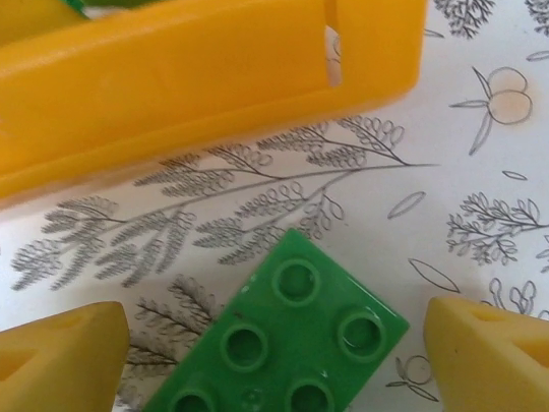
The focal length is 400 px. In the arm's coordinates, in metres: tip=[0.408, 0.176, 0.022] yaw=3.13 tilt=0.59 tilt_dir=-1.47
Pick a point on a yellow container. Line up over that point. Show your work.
Yellow container: pixel (58, 97)
Where the gripper would land: (277, 318)
Offset right in the image ~ -0.032 m
Offset up in the image ~ 0.043 m
Image right, in the arm's axes = (cos(yaw), sin(yaw)) = (cos(3.13), sin(3.13)) = (-1.000, 0.012)
Image up, in the arm's axes = (-sin(yaw), cos(yaw)) = (-0.012, -1.000)
Move = offset right * image right + offset up * image up = -0.032 * (-1.000, 0.012) + 0.043 * (-0.012, -1.000) = (0.031, -0.043) m
New position = tip + move = (0.408, 0.176) + (0.031, -0.043) = (0.439, 0.133) m
Length of the move = sqrt(0.031**2 + (-0.043)**2) = 0.053 m
Already lined up (within 0.02 m)? 0.053 >= 0.02, so no
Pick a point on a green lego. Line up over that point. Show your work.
Green lego: pixel (297, 343)
Where the gripper would land: (277, 318)
Offset right in the image ~ 0.005 m
Offset up in the image ~ -0.001 m
Image right, in the arm's axes = (cos(yaw), sin(yaw)) = (cos(3.13), sin(3.13)) = (-1.000, 0.012)
Image up, in the arm's axes = (-sin(yaw), cos(yaw)) = (-0.012, -1.000)
Move = offset right * image right + offset up * image up = 0.005 * (-1.000, 0.012) + (-0.001) * (-0.012, -1.000) = (-0.005, 0.001) m
New position = tip + move = (0.408, 0.176) + (-0.005, 0.001) = (0.403, 0.177) m
Length of the move = sqrt((-0.005)**2 + 0.001**2) = 0.005 m
Already lined up (within 0.02 m)? 0.005 < 0.02, so yes
